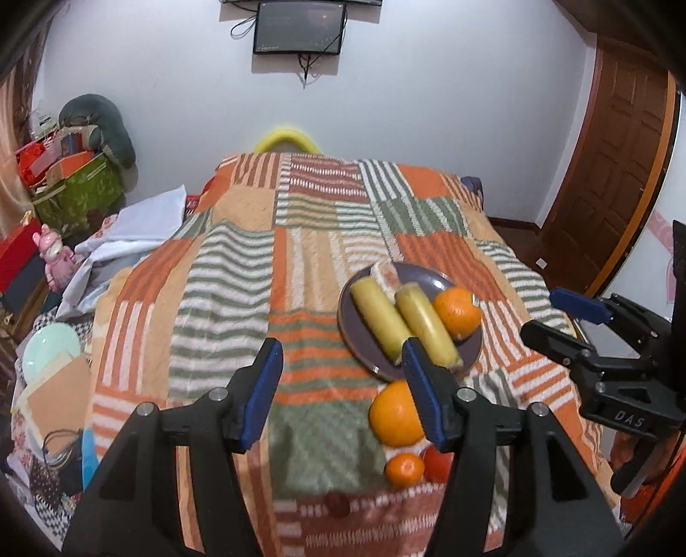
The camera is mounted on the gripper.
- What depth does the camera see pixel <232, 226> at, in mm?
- Approximately 404 mm.
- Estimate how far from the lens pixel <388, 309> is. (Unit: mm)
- Approximately 298 mm.
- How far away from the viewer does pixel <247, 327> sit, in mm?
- Approximately 283 mm.
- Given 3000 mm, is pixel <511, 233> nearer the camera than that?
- Yes.
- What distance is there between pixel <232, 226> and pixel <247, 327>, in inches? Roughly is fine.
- Approximately 8 in.
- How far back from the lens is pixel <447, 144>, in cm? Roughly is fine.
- Approximately 135 cm.
